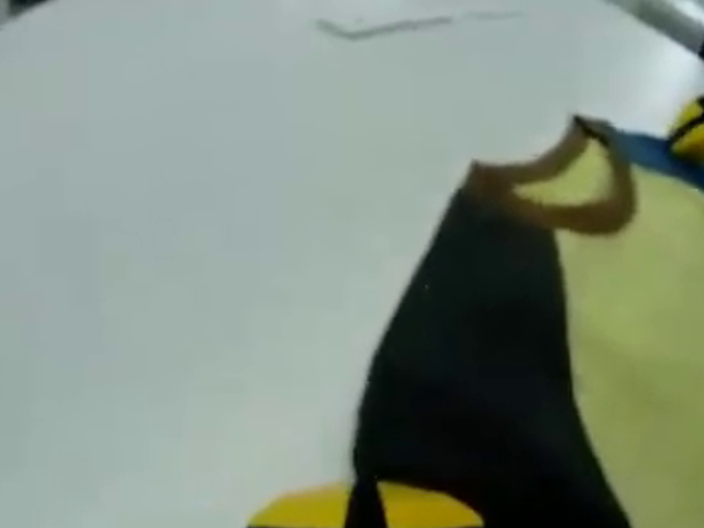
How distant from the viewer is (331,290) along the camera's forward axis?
0.534 feet

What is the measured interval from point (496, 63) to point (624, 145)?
127mm

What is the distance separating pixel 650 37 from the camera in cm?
54.5

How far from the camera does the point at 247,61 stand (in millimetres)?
283

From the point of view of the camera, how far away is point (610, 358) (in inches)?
5.63

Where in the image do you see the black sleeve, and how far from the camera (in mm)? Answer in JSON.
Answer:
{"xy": [476, 378], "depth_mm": 136}

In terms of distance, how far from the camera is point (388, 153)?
0.718 feet

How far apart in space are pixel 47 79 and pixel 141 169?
0.708 ft

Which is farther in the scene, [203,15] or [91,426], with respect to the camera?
[203,15]

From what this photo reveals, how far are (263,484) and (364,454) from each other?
0.033 m

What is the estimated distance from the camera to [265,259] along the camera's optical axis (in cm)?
16.9

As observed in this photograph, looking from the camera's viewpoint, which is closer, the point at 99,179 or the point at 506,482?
the point at 506,482

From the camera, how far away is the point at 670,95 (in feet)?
1.194

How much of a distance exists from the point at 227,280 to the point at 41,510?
0.376 ft

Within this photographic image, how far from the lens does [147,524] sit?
102mm

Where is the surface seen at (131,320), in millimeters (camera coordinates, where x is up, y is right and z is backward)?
(-20, -85, -147)

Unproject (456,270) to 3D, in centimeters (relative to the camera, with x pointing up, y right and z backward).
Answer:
(-0.2, 4.2, -16.9)

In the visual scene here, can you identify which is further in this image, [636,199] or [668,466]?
[636,199]
